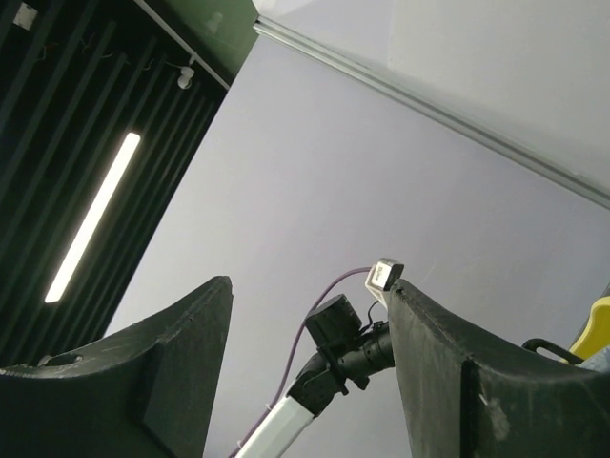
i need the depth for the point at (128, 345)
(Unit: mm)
82
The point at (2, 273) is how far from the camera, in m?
2.24
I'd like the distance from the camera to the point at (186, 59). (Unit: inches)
101
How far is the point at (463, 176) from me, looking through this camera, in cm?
91
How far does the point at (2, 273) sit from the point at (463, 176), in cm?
241
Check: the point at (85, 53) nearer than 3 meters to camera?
Yes.
